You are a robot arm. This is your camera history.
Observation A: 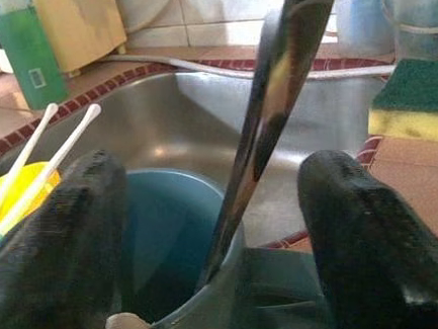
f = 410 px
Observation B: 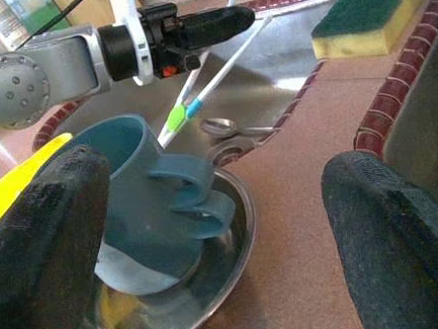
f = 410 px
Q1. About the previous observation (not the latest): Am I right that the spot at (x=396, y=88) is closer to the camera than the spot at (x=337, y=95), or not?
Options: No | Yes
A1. Yes

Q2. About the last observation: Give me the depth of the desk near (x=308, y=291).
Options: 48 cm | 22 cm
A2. 22 cm

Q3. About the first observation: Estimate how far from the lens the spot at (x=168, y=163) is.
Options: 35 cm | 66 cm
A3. 66 cm

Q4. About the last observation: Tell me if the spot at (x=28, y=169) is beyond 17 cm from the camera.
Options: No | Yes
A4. Yes

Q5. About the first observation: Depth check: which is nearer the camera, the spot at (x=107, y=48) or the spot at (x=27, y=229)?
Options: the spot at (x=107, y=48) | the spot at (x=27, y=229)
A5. the spot at (x=27, y=229)

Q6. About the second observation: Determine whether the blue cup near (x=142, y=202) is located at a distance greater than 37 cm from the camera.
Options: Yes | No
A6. No

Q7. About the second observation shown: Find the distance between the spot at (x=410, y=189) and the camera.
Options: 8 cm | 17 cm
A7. 8 cm

